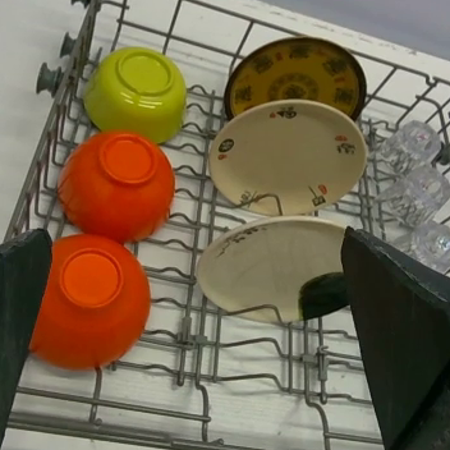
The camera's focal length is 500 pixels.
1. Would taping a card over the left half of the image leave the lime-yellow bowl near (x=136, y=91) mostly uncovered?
No.
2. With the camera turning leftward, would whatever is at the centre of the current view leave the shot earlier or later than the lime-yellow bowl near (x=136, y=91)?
Earlier.
